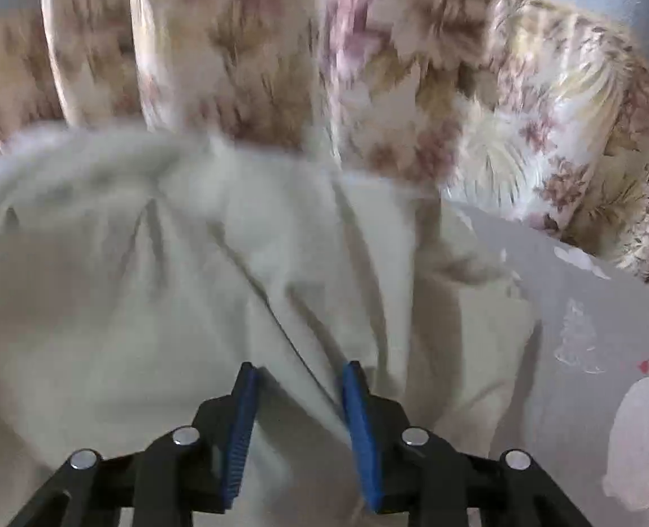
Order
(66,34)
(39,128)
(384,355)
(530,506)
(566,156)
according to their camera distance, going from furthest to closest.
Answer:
(39,128), (66,34), (566,156), (384,355), (530,506)

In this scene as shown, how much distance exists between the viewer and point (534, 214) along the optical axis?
0.341 metres

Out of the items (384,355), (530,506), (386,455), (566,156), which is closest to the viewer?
(530,506)

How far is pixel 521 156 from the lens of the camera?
1.103 feet

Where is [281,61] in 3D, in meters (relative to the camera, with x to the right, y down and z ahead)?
(-0.056, -0.283, 0.426)

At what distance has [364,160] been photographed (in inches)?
16.44

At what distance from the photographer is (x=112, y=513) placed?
53mm

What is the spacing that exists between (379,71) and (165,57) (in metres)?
0.256

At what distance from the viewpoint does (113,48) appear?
40.5 centimetres

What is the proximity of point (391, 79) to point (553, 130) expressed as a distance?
185 mm

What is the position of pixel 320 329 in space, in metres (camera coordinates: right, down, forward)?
(-0.002, 0.028, 0.146)

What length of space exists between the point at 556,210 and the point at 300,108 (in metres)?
0.364

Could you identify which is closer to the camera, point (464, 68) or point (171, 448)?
point (171, 448)

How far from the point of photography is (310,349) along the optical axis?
0.453 feet

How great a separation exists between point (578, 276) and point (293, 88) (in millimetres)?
429

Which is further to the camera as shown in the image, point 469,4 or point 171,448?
point 469,4

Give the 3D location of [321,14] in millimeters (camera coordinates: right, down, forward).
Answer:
(3, -301, 343)

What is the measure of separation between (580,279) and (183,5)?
1.718 feet

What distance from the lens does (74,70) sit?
385 millimetres

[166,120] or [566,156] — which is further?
[166,120]

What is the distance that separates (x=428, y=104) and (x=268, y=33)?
0.758 ft

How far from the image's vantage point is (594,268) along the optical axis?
29.8 cm

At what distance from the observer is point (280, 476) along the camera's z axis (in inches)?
4.51
